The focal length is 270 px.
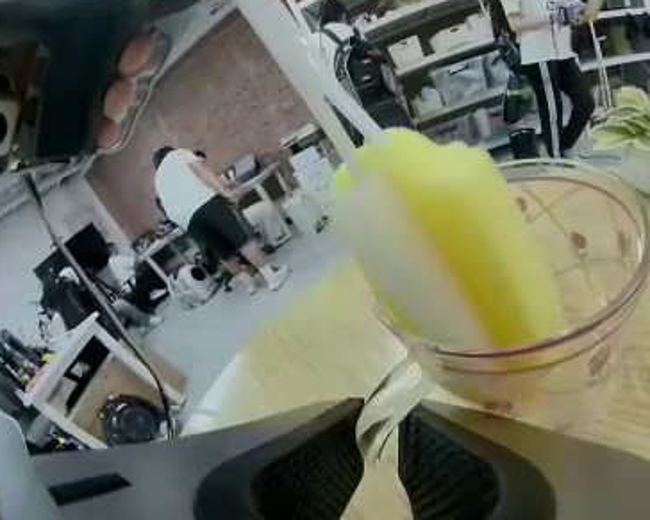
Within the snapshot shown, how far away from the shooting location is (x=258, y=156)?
3.107 meters

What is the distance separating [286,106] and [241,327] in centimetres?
226.2

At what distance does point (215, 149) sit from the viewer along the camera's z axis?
3.209m

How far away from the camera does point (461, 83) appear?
1674mm

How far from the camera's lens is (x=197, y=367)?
1.907 meters

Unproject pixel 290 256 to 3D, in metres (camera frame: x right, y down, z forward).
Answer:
(-0.332, -0.034, 2.613)

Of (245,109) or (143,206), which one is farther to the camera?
(143,206)

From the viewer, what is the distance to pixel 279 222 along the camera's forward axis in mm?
2898

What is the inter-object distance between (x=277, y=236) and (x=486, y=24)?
271.4 cm

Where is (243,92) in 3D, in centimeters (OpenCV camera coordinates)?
(-96.1, -183.1, 276.9)

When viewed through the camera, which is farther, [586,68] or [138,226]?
[138,226]

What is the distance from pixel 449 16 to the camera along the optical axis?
69.09 inches

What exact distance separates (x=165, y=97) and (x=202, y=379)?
331.5 centimetres

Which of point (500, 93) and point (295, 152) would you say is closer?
point (500, 93)

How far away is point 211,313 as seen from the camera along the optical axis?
255.9 cm

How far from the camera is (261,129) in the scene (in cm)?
294.4

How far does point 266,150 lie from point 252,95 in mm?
633
